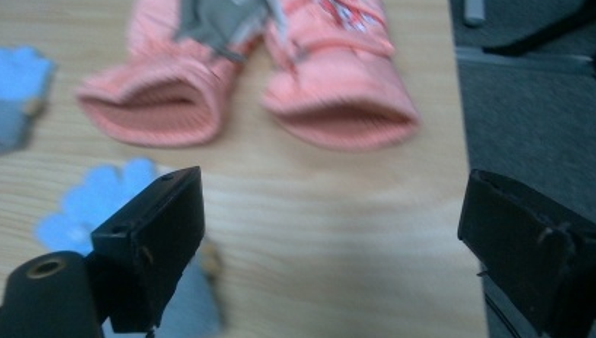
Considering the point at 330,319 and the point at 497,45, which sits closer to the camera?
the point at 330,319

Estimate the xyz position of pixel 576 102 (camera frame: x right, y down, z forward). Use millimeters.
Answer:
(891, -213, 1002)

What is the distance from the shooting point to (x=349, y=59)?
0.617 feet

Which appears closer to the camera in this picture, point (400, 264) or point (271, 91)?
point (400, 264)

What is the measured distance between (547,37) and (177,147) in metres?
1.282

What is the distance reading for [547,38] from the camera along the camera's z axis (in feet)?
3.388

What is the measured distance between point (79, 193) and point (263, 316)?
14.4cm

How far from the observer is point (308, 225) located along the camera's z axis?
18.7cm

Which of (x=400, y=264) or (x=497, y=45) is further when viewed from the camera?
(x=497, y=45)

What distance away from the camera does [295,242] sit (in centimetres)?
18.1

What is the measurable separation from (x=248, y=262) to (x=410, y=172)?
0.114m

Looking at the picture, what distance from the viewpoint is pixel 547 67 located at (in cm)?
109.2

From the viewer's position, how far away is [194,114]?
0.208 metres

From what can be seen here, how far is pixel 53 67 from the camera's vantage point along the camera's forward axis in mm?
286

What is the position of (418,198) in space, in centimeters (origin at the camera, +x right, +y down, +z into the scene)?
(7.3, 1.8, 19.1)

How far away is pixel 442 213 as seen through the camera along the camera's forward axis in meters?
0.185

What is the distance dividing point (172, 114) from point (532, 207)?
19.9cm
